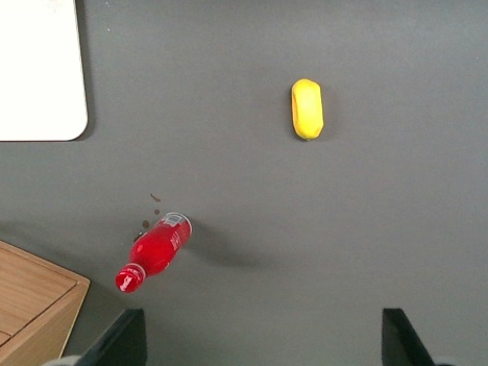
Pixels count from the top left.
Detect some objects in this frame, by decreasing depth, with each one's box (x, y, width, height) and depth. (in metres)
yellow object: [292, 79, 31, 61]; 0.543 m
red bottle: [116, 213, 76, 80]; 0.505 m

